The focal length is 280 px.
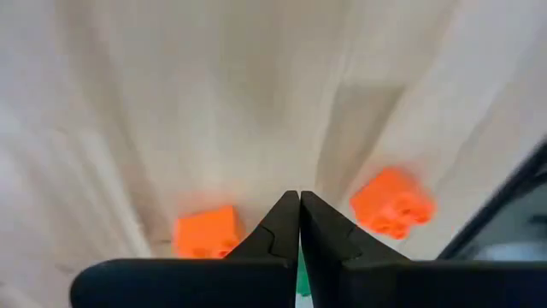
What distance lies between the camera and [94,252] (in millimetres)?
162

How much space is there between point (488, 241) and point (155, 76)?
286mm

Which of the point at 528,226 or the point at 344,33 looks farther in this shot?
the point at 528,226

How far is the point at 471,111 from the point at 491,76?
1.8cm

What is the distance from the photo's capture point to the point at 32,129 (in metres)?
0.104

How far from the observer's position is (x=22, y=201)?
0.127m

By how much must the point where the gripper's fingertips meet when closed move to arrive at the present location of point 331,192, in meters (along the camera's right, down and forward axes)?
(0.022, 0.001, 0.049)

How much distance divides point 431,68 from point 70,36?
0.131 meters

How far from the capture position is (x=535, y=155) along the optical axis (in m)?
0.166

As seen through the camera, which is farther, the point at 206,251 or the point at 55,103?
the point at 206,251

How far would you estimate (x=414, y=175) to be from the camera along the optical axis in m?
0.161

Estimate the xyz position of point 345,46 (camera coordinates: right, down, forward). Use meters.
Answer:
(0.026, -0.041, 0.102)

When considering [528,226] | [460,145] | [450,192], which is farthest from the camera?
[528,226]

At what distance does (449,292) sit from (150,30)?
10.0 centimetres

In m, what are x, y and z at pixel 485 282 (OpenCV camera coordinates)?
(0.027, 0.016, 0.035)

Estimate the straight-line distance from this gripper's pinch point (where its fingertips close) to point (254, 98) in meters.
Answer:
0.046

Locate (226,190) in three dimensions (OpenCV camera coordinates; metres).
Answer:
(-0.025, 0.017, 0.143)

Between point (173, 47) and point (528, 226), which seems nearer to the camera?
point (173, 47)

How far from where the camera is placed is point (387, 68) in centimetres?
11.0

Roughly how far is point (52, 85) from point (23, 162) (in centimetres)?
4.2

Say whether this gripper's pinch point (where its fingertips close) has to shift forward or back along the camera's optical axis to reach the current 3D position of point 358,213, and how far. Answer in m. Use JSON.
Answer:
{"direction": "forward", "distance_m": 0.040}

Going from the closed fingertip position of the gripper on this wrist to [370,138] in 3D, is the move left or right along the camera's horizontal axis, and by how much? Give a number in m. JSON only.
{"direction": "right", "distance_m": 0.036}

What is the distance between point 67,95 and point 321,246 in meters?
0.100

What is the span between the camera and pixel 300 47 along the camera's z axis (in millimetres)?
99

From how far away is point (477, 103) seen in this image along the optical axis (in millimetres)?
131

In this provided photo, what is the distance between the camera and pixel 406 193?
138 mm

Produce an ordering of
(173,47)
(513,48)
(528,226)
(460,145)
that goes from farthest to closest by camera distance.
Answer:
(528,226), (460,145), (513,48), (173,47)
